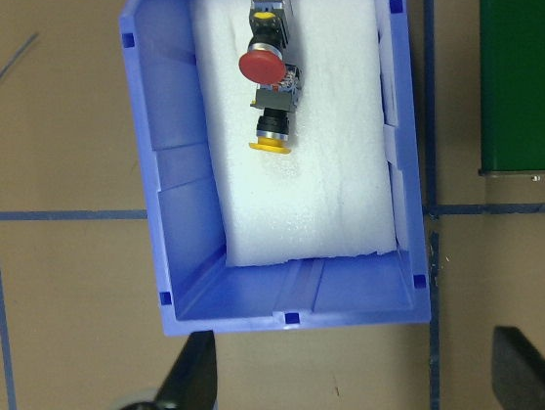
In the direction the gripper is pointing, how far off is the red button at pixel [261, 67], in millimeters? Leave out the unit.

226

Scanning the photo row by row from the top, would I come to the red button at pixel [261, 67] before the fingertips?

yes

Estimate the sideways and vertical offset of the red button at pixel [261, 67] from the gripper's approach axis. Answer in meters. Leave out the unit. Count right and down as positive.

[-0.058, -0.123]

